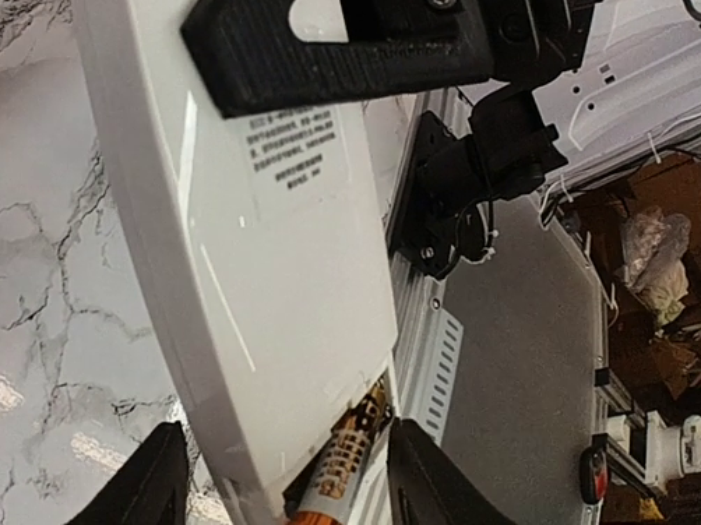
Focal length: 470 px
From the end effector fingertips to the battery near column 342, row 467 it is 1.5 cm.
